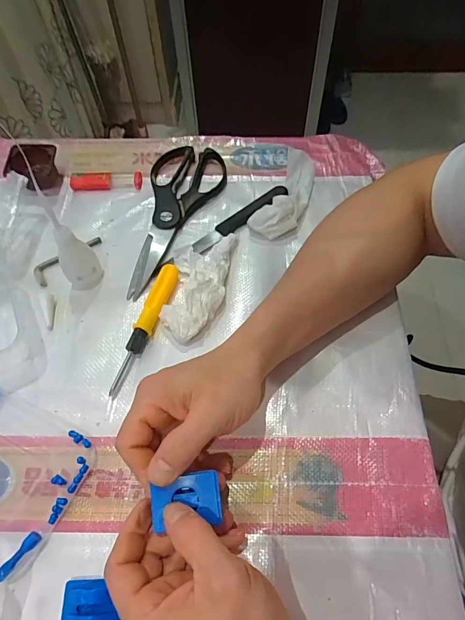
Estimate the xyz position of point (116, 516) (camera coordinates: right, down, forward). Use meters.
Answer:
(-0.089, 0.159, 0.253)

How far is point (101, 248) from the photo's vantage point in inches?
16.40

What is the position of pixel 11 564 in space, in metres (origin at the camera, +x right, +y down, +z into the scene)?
(-0.159, 0.183, 0.232)

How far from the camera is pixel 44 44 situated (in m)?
1.35

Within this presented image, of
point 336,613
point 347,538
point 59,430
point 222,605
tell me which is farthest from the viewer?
point 59,430

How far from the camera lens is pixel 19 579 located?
23.2cm

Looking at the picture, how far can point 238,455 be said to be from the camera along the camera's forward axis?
278mm

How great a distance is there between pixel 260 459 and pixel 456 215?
0.25 meters

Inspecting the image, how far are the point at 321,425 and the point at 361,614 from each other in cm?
13.5

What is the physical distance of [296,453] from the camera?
27.8 centimetres

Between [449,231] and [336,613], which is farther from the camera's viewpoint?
[449,231]

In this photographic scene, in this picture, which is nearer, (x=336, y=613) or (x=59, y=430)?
(x=336, y=613)

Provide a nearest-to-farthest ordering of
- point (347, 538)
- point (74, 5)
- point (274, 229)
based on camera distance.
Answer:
point (347, 538) < point (274, 229) < point (74, 5)

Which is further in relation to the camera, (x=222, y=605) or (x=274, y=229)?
(x=274, y=229)

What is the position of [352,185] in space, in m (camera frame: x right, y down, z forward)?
(0.146, -0.142, 0.479)

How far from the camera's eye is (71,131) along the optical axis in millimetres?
1354

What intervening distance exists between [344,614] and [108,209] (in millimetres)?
449

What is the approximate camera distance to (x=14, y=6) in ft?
3.91

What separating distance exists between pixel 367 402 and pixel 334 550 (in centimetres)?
12.3

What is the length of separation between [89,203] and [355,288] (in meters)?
0.32

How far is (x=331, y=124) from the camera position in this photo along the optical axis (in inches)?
92.22

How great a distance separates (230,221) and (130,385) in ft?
0.69

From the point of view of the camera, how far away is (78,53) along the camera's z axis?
154.6cm
